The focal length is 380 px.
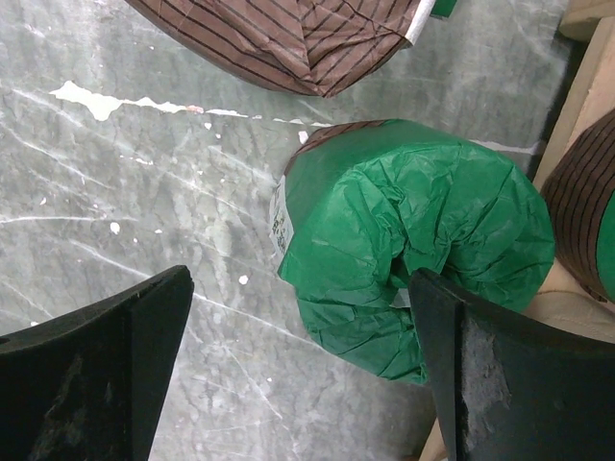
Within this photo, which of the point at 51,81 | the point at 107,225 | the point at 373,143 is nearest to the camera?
the point at 373,143

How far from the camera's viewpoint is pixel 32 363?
2.40 inches

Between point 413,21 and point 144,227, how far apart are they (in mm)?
212

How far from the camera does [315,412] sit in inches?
13.16

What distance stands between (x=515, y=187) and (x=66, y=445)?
0.514 ft

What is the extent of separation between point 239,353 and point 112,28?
240 mm

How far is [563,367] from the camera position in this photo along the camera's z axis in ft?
0.200

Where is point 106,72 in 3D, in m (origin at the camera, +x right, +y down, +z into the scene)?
(-0.123, -0.091, 0.220)

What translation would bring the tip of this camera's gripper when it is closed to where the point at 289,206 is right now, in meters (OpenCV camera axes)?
(-0.008, -0.027, 0.023)

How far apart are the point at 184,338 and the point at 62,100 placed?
18.4 cm

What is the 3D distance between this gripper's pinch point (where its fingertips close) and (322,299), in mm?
15

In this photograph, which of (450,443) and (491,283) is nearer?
(450,443)

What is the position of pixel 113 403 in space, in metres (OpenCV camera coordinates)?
(-0.047, 0.041, 0.087)

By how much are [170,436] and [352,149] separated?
0.314 m

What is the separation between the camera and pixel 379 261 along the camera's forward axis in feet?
0.487

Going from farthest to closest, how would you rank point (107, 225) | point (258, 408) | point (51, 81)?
point (258, 408)
point (107, 225)
point (51, 81)

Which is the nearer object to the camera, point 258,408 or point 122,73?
point 122,73

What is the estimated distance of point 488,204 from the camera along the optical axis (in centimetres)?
14.6

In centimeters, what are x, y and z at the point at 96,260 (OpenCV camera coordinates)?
(-15.4, 2.3, 26.5)

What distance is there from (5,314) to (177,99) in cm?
20.8

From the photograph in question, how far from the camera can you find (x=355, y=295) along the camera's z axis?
0.152m

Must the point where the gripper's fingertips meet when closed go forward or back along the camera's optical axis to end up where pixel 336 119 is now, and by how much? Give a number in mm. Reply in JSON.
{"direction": "forward", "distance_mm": 90}

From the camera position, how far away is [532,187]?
149 mm

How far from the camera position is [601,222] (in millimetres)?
158

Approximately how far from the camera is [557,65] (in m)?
0.237

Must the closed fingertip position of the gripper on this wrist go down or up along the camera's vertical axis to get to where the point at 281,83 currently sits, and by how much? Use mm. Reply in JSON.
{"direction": "up", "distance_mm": 64}

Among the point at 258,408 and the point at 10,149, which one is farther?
the point at 258,408
